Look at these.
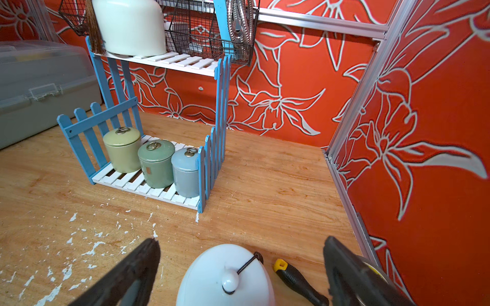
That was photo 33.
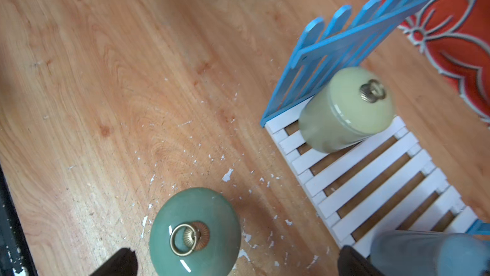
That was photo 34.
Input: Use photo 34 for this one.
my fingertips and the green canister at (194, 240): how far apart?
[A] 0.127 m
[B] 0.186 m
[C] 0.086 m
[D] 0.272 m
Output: C
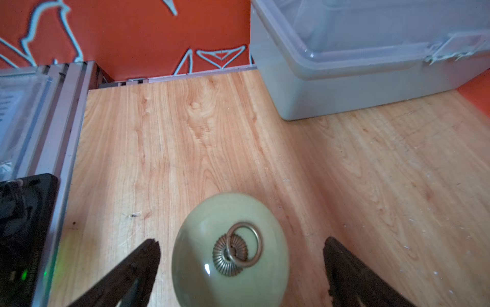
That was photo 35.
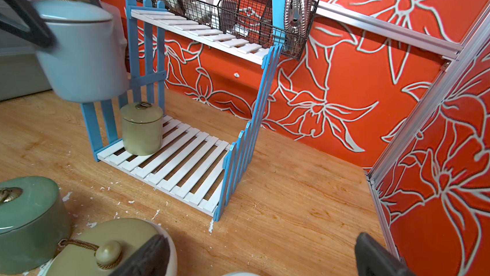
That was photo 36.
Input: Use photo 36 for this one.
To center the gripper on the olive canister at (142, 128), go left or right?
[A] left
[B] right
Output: A
